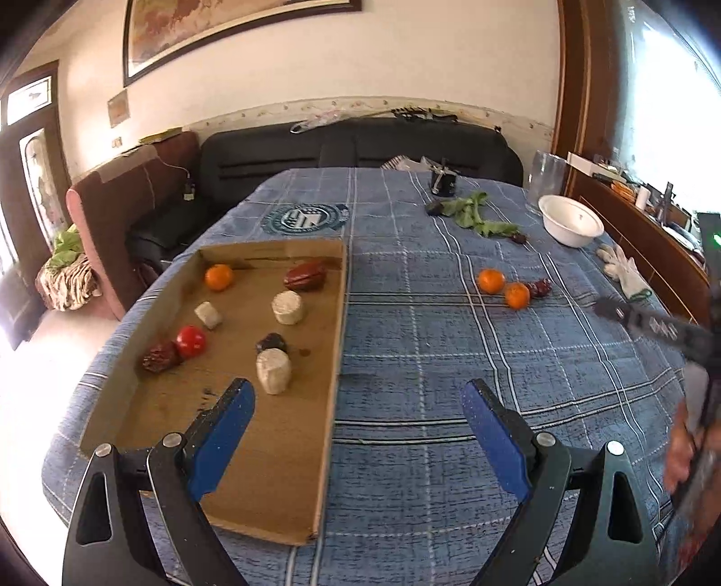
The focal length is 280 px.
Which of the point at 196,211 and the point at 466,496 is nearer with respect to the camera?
the point at 466,496

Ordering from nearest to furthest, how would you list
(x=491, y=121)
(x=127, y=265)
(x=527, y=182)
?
1. (x=127, y=265)
2. (x=491, y=121)
3. (x=527, y=182)

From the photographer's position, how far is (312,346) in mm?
249

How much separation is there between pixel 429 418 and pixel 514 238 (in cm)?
35.5

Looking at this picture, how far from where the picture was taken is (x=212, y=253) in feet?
1.08

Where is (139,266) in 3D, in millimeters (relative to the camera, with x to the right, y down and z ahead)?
(-1192, -203, 1151)

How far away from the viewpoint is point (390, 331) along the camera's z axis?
0.27 m

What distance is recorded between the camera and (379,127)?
118.8cm

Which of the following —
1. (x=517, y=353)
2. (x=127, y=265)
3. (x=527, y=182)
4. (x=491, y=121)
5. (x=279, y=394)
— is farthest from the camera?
(x=527, y=182)

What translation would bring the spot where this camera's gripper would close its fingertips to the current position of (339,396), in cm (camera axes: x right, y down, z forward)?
(-1.6, 4.0, 8.4)

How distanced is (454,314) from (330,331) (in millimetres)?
132

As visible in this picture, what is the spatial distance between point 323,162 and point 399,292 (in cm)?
119.6

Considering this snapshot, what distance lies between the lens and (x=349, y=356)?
24.5cm

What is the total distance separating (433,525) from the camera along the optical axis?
133 millimetres

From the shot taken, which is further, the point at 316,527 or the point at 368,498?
the point at 368,498

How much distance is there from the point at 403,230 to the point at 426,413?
11.92 inches

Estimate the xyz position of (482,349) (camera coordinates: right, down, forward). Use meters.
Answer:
(0.120, 0.045, 0.249)

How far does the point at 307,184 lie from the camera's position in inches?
23.77

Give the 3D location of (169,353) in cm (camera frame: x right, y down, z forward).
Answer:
(-17.6, 4.6, 21.0)

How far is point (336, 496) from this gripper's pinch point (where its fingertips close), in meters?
0.10

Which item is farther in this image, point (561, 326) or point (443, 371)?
point (561, 326)

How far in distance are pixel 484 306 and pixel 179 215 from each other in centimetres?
149.3

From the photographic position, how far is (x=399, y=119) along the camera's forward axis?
1194 millimetres

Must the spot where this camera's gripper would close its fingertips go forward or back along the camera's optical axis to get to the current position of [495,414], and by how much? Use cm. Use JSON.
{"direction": "back", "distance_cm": 4.9}

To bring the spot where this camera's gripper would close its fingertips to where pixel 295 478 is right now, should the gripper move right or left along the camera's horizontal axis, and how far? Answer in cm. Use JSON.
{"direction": "left", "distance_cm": 4.3}

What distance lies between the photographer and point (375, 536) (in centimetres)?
13.0

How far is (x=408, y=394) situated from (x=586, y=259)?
440 millimetres
